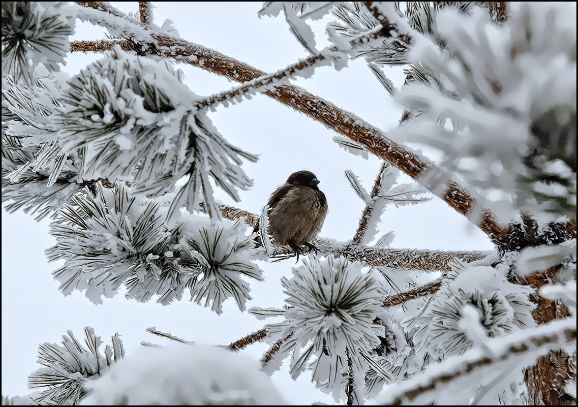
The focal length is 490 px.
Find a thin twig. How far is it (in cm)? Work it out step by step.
Position in the image: (368, 208)
Endpoints: (356, 244), (385, 161)
Size in pixels = √((385 − 356)² + (244 − 161)²) = 88 px
True size ≈ 10.5 cm
Depth = focal length × true size / size in pixels = 490 × 10.5 / 88 = 58.5 cm
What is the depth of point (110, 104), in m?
0.336
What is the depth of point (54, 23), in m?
0.357
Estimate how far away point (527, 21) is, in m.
0.266
